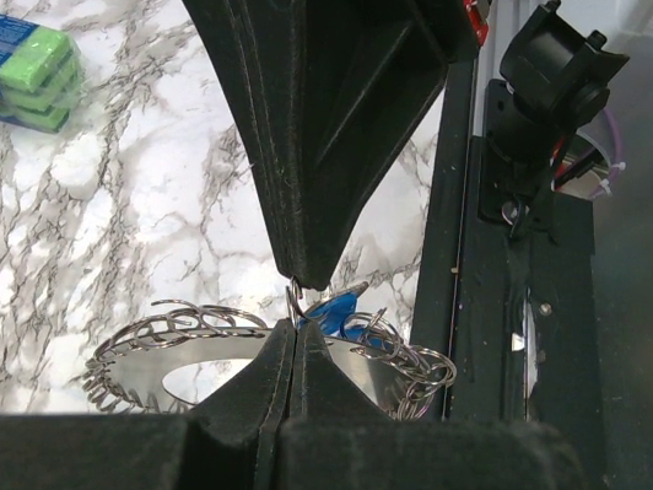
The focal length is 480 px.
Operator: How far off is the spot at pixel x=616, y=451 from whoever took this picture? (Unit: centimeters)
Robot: 36.3 cm
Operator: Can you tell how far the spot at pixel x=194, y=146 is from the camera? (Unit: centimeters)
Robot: 47.7 cm
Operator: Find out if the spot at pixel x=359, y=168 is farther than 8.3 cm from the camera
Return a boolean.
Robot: true
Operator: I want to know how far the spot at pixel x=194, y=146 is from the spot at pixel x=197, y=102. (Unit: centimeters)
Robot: 6.1 cm
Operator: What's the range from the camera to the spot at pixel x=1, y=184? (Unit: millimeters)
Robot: 430 mm
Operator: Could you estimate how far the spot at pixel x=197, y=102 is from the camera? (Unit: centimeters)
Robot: 50.8 cm
